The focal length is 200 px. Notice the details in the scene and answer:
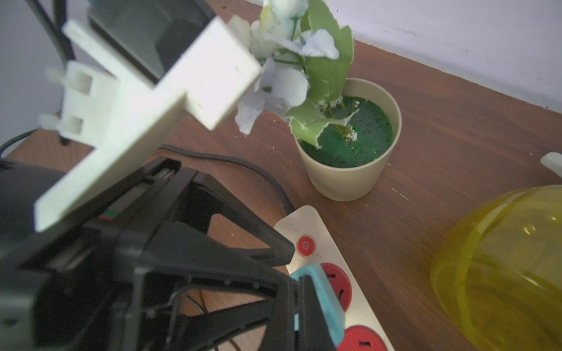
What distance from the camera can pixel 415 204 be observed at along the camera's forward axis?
7.58 inches

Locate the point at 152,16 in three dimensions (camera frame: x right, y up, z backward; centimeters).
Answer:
(-4.6, 5.1, -6.7)

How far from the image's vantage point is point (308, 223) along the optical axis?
0.596 ft

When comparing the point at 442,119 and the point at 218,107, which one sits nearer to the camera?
the point at 218,107

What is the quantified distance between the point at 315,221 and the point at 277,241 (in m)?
0.063

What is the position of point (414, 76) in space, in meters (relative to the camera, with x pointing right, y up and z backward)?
(0.161, 0.118, -0.249)

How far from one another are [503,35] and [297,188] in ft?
0.873

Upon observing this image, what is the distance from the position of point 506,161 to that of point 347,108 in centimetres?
16.4

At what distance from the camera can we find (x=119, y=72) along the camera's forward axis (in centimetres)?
6.9

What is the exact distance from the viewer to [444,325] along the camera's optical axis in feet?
0.503

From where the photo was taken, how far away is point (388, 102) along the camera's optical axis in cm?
15.5

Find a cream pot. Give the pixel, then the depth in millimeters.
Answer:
[350,179], 158 millimeters

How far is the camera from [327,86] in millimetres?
127

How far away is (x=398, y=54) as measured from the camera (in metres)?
0.267

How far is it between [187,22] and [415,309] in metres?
0.227

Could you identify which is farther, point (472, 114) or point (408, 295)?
point (472, 114)

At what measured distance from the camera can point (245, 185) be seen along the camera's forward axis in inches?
9.36

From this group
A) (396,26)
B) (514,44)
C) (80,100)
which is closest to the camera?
(80,100)
